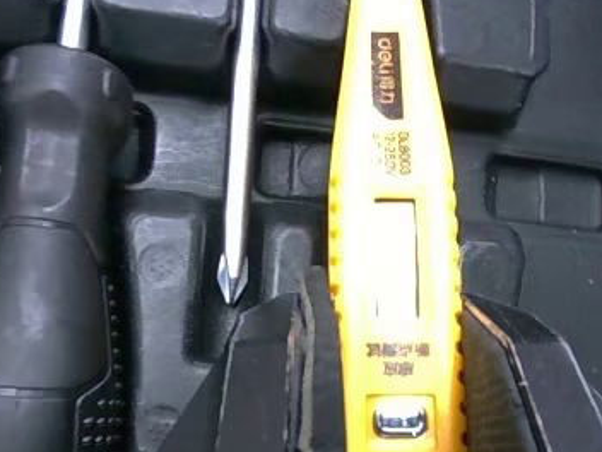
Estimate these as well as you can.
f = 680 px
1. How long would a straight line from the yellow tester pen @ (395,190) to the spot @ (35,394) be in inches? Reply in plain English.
I'd say 2.2 inches.
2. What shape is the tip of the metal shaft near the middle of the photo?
It is a cross-shaped tip that flares out and then narrows to a point.
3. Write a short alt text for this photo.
Gripper jaws around a tool in a black case
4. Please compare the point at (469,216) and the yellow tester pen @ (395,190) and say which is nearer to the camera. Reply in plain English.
The yellow tester pen @ (395,190) is the nearer one.
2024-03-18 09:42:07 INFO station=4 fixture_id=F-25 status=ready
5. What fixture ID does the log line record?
The log line records the fixture ID F-25.
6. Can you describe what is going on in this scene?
A gripper's dark jaws are on either side of a bright yellow voltage tester. Around it is a black molded plastic tray with recesses, and a black-handled tool and a metal shaft with a pointed tip lie to the left.
